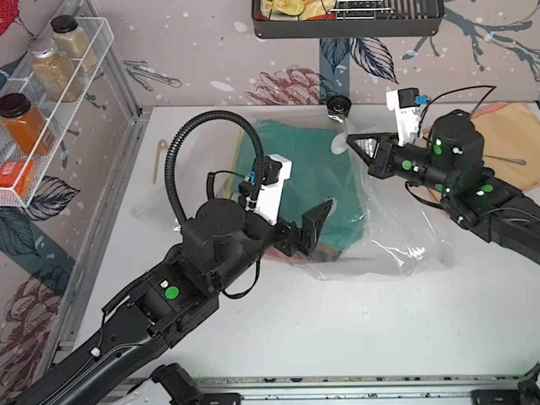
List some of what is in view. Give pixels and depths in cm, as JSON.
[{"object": "orange spice jar", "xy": [23, 122], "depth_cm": 67.4}, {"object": "tan spice jar silver lid", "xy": [53, 75], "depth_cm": 76.7}, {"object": "clear acrylic spice shelf", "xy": [7, 163], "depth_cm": 69.2}, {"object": "small orange box", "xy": [13, 173], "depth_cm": 68.5}]
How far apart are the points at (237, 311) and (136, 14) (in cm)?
74.8
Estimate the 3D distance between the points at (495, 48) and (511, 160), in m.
0.308
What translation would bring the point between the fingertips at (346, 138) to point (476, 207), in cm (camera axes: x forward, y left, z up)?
-16.9, -16.7, -9.5
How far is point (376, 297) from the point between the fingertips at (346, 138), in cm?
35.3
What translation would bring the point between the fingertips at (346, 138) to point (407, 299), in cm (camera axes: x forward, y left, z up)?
12.8, -13.3, -32.8
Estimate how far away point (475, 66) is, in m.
1.211
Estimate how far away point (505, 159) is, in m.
1.112
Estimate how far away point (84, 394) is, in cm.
44.0
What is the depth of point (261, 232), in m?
0.591
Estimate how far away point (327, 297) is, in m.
0.889
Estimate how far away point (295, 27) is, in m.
0.920
